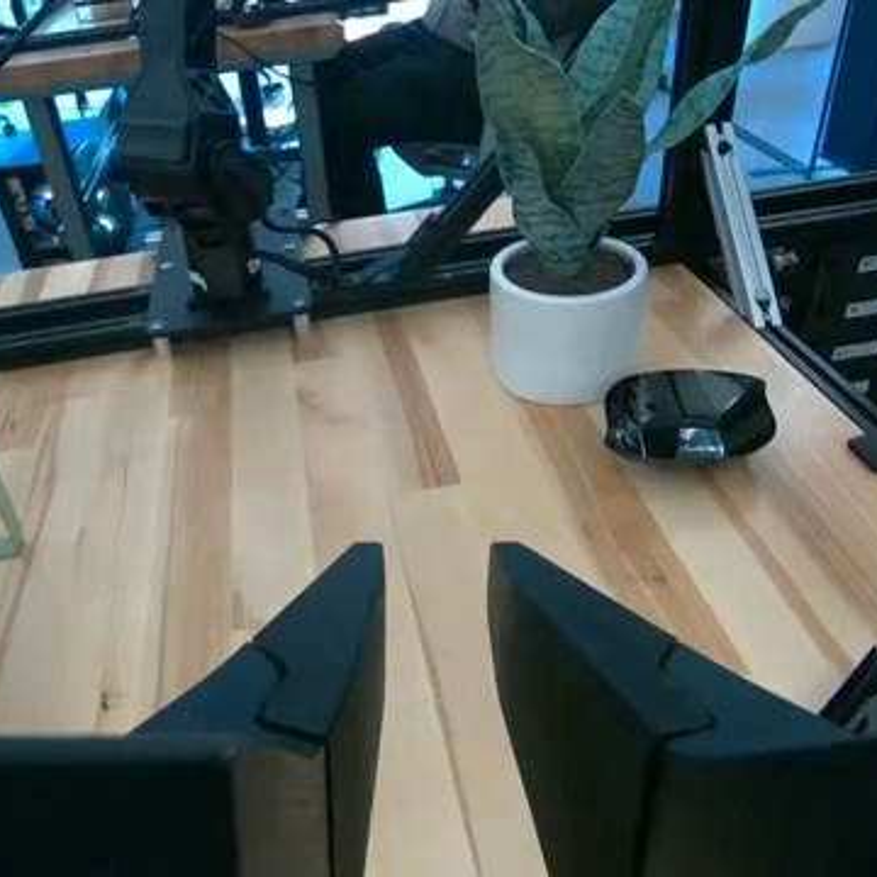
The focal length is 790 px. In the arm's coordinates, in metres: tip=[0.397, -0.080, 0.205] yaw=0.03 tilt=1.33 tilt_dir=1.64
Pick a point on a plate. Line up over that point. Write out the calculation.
Plate: at (685, 412)
Spot straight below the gripper: below the picture
Gap right in the picture ≈ 0.138 m
Gap up in the picture ≈ 0.285 m
Picture right, in the arm's axes = (cos(yaw), sin(yaw)) = (cos(0.03), sin(0.03)) = (1.000, 0.030)
Picture up, in the arm's axes = (-sin(yaw), cos(yaw)) = (-0.030, 1.000)
Move = gap right × picture right + gap up × picture up = 0.138 × (1.000, 0.030) + 0.285 × (-0.030, 1.000) = (0.129, 0.289) m
New position = tip + move = (0.397, -0.080) + (0.129, 0.289) = (0.526, 0.209) m
Length of the move = √(0.129² + 0.289²) = 0.316 m
Lined up already (within 0.02 m)? 0.316 ≥ 0.02, so no
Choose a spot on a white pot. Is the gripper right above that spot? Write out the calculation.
White pot: at (571, 320)
Spot straight below the gripper: below the picture
Gap right in the picture ≈ 0.088 m
Gap up in the picture ≈ 0.341 m
Picture right, in the arm's axes = (cos(yaw), sin(yaw)) = (cos(0.03), sin(0.03)) = (1.000, 0.030)
Picture up, in the arm's axes = (-sin(yaw), cos(yaw)) = (-0.030, 1.000)
Move = gap right × picture right + gap up × picture up = 0.088 × (1.000, 0.030) + 0.341 × (-0.030, 1.000) = (0.078, 0.344) m
New position = tip + move = (0.397, -0.080) + (0.078, 0.344) = (0.475, 0.264) m
Length of the move = √(0.078² + 0.344²) = 0.353 m
Lined up (within 0.02 m)? 0.353 ≥ 0.02, so no
